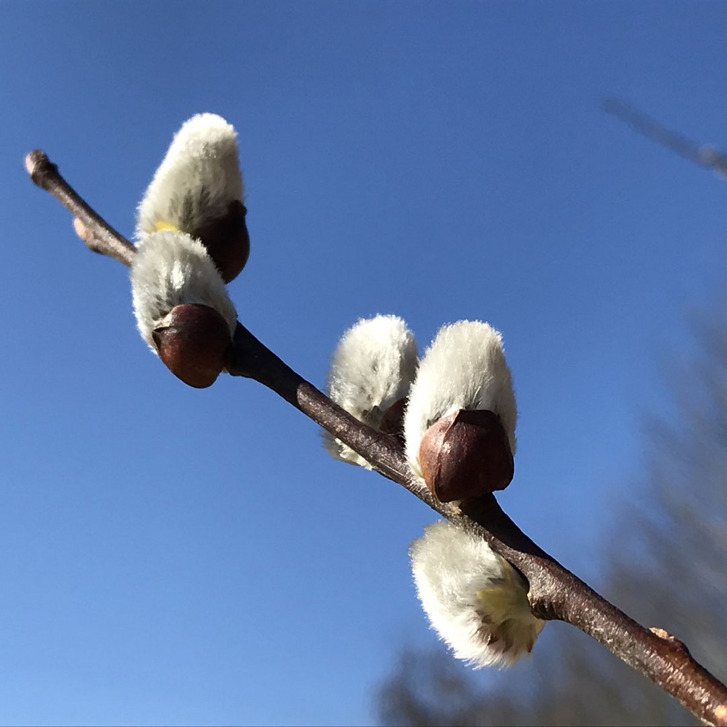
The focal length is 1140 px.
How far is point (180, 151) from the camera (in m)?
0.142
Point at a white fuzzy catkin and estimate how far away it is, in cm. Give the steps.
Position in the image: (460, 382)
Opposite edges: (407, 457), (499, 334)
Apparent span = √((499 − 407)² + (457 − 334)²) = 154 px
Real span ≈ 1.6 cm
Depth = focal length × real span / apparent span = 1140 × 1.6 / 154 = 11.8 cm
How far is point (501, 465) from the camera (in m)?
0.113
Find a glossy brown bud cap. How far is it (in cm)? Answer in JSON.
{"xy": [466, 456], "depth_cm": 11.1}
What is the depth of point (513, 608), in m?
0.118
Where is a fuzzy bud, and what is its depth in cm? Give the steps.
Position in the image: (462, 414)
Opposite edges: (458, 499), (465, 320)
Apparent span = √((465 − 458)² + (499 − 320)²) = 179 px
Real span ≈ 1.8 cm
Depth = focal length × real span / apparent span = 1140 × 1.8 / 179 = 11.5 cm
